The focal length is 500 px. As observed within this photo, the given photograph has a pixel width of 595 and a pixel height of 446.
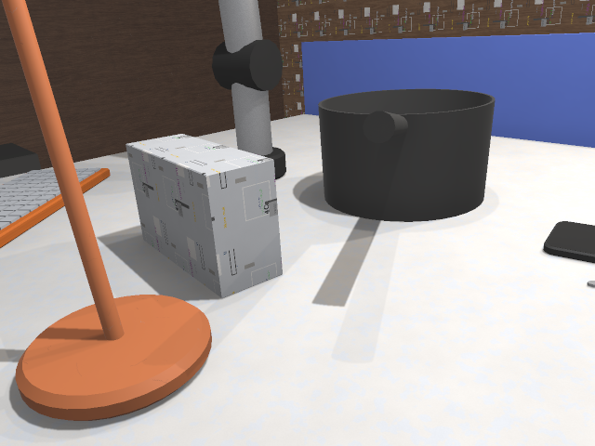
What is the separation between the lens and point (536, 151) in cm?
77.2

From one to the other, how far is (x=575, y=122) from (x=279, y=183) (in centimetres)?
49.2

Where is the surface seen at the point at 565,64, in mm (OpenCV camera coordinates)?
(421, -249, 782)

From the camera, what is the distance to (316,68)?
3.865ft

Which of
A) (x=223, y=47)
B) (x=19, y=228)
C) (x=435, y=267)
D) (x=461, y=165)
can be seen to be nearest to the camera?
(x=435, y=267)

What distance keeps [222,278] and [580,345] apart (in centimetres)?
25.7

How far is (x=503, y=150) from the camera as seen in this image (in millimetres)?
789

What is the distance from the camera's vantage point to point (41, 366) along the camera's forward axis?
11.96 inches

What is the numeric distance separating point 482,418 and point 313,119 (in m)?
0.956

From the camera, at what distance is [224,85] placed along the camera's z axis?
690 millimetres

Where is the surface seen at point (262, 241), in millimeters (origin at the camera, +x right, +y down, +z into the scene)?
(-29, 15, 414)

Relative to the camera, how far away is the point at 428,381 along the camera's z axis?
0.298m

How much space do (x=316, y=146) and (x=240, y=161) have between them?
1.679 feet

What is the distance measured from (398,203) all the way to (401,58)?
1.880ft

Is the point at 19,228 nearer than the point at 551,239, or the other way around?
the point at 551,239

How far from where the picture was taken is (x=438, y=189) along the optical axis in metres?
0.522

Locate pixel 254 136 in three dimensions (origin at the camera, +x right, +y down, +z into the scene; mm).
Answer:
(-60, -121, 692)

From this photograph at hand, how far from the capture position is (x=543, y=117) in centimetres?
83.0

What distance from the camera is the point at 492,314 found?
36.0 cm

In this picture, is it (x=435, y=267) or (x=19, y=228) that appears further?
(x=19, y=228)

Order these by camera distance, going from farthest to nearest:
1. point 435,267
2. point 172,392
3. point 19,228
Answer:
point 19,228
point 435,267
point 172,392

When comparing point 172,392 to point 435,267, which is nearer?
point 172,392

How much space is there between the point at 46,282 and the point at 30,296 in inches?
0.98
